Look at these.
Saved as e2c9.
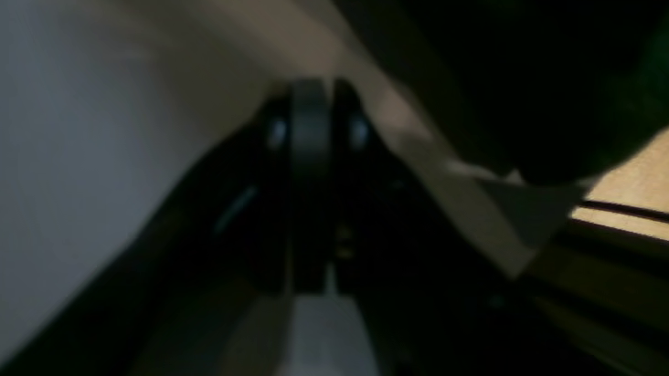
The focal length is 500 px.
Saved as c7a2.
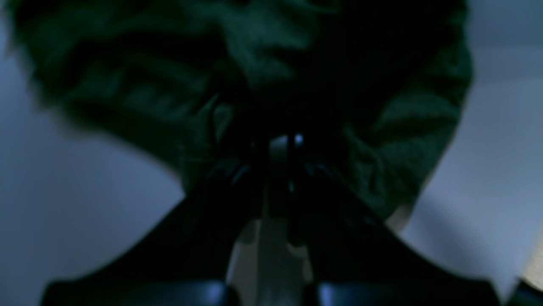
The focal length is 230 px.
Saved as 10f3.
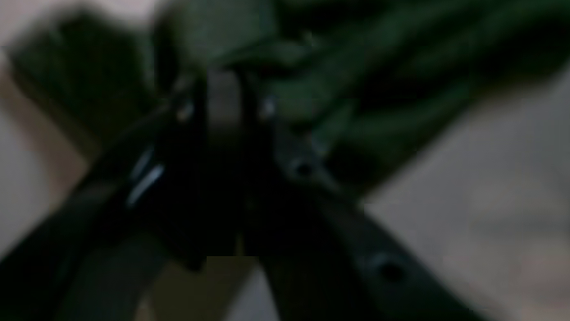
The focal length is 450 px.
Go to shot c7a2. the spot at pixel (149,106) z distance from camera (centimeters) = 13
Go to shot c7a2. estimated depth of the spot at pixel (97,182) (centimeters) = 13
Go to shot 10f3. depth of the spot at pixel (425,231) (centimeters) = 21
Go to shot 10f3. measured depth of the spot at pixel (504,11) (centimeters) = 23
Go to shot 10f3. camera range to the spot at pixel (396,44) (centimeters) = 21
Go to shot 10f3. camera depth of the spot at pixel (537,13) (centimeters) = 23
